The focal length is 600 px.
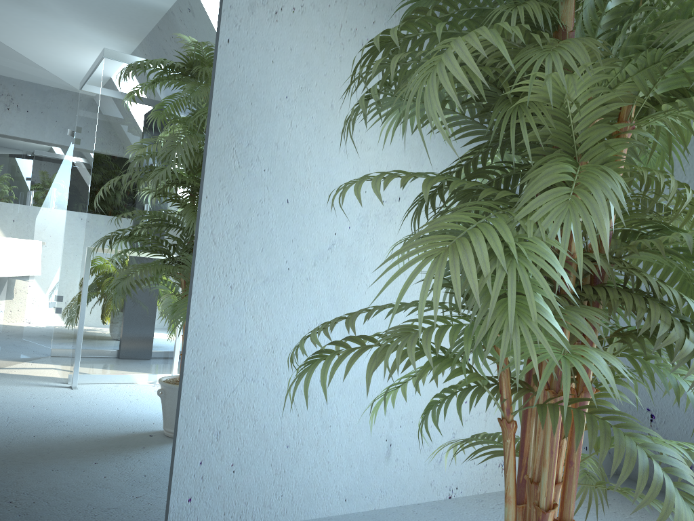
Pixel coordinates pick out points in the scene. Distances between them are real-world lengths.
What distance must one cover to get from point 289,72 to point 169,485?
136cm

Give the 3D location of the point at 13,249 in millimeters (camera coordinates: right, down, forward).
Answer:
(-885, -28, 1594)

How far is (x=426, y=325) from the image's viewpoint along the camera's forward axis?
232 cm

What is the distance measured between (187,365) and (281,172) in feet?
2.24

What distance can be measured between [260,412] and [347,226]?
2.29ft

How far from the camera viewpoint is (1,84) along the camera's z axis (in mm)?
1567

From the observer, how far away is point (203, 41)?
1843mm

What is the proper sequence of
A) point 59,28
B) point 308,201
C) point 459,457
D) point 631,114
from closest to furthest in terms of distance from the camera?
point 631,114, point 59,28, point 308,201, point 459,457

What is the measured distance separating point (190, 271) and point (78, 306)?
33 cm

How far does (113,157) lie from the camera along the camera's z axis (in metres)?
1.72

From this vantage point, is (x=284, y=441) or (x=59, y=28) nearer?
(x=59, y=28)

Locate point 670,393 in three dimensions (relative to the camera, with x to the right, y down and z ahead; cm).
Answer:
(131, 54, 243)

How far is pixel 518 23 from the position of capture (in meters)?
1.16

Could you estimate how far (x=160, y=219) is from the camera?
1793 millimetres

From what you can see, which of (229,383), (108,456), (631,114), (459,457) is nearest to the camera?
(631,114)

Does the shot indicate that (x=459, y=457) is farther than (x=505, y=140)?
Yes

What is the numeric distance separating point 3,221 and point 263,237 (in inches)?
28.9

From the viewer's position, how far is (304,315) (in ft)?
6.70

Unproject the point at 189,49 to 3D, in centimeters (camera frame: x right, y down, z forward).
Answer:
(-48, -64, 182)

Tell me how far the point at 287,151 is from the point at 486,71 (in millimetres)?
1137

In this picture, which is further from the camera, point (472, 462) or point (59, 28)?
point (472, 462)

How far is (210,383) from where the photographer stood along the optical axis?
1.88 metres

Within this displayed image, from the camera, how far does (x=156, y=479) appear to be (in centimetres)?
182
